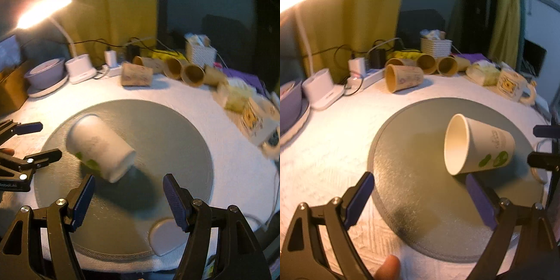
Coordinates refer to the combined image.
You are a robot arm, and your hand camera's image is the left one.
**Question:** In terms of distance from the camera, does the white coaster at (165, 236) exceed the spot at (104, 188)? Answer yes or no.
**Answer:** No

**Question:** Is the separation between the spot at (136, 127) and the camera under 20 cm? Answer yes or no.
**Answer:** No

**Question:** Can you tell me whether the spot at (72, 196) or the cup at (100, 148) is closer to the camera?
**Answer:** The spot at (72, 196)

**Question:** Distance, the white coaster at (165, 236) to the spot at (97, 165) in cm?
**Answer:** 12.1 cm

**Question:** Now determine: the spot at (97, 165) or the spot at (70, 46), which is farther from the camera?
**Answer:** The spot at (70, 46)

**Question:** If I'm looking through this camera, how far away is the spot at (52, 147) in cm?
**Answer:** 21.9 cm

**Question:** Camera-to-spot at (51, 44) range in cm?
**Answer:** 32.1 cm

